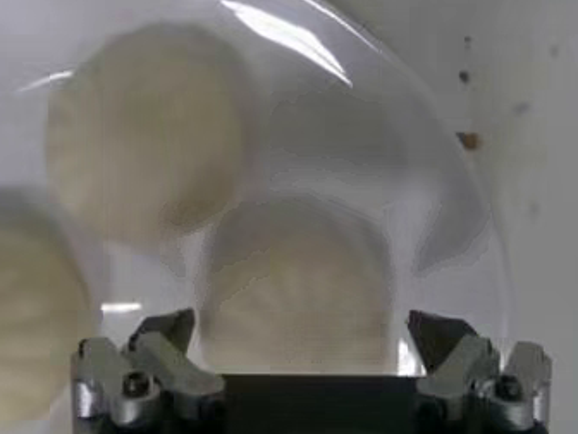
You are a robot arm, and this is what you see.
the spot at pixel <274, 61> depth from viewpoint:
235 mm
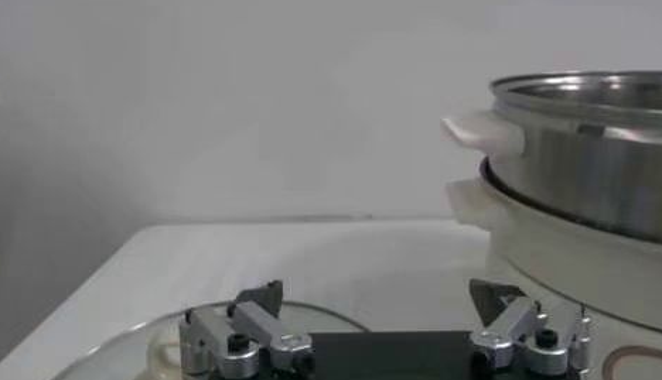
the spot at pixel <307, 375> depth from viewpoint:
156 mm
